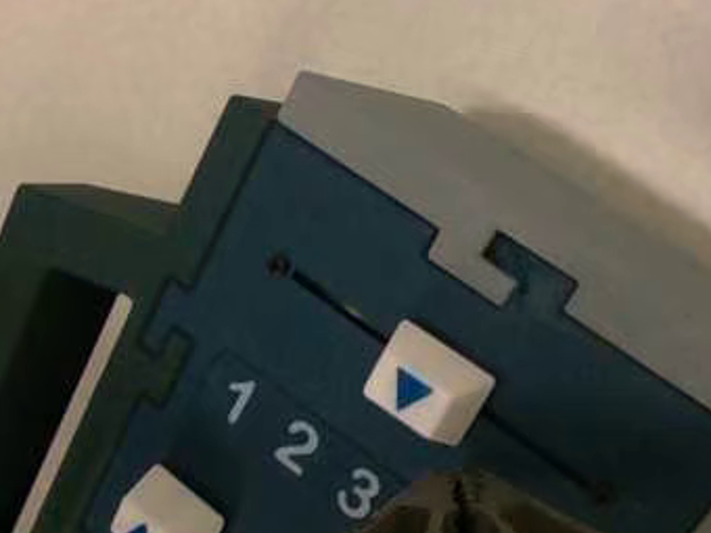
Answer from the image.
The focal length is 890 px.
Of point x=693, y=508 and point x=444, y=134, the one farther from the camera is point x=444, y=134.
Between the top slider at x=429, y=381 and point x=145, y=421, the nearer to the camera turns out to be the top slider at x=429, y=381.
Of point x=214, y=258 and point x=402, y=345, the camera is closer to point x=402, y=345.
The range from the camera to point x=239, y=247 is 6.7 in.
